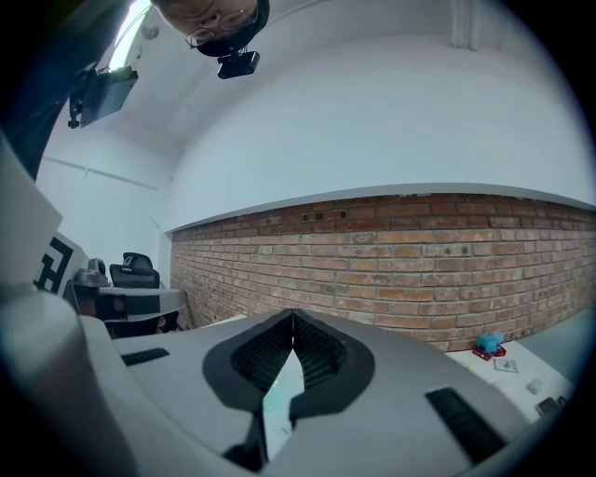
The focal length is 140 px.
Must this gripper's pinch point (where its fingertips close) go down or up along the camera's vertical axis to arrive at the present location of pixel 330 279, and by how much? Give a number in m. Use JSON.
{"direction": "down", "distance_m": 0.120}

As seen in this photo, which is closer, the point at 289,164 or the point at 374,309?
the point at 374,309

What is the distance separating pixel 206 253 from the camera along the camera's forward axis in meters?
1.206

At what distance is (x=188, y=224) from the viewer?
1.245m

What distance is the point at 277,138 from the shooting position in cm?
70.6

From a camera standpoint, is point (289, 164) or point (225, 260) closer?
point (289, 164)

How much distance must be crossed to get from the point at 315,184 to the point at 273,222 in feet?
1.208

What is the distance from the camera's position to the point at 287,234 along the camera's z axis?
30.66 inches

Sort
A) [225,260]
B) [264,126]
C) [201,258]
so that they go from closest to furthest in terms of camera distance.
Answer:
[264,126], [225,260], [201,258]

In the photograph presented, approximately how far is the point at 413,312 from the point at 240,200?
3.386 feet

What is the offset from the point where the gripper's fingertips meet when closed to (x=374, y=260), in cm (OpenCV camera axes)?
(35.1, 2.1, 44.1)

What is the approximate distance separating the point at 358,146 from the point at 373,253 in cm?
45.4

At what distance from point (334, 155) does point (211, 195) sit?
948mm

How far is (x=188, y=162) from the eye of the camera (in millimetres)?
1533

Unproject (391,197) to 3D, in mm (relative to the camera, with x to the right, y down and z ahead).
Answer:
(429, -202, 531)

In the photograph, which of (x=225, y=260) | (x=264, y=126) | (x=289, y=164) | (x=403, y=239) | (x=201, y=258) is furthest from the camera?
(x=201, y=258)

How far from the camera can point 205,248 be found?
122.7cm

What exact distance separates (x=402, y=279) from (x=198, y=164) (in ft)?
6.544

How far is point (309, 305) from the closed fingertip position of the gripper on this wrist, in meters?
0.622

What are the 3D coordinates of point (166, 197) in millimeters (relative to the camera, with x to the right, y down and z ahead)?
(-2181, -785, 1848)

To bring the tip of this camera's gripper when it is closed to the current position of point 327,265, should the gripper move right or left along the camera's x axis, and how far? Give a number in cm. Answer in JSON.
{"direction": "right", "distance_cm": 16.4}

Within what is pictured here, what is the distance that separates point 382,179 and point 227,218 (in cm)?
107.4

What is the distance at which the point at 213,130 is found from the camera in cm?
125.3

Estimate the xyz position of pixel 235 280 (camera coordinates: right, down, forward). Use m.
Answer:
(-0.425, 0.274, 0.956)

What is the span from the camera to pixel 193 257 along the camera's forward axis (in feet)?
4.469

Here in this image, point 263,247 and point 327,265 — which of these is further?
point 263,247

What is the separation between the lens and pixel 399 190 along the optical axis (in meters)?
0.446
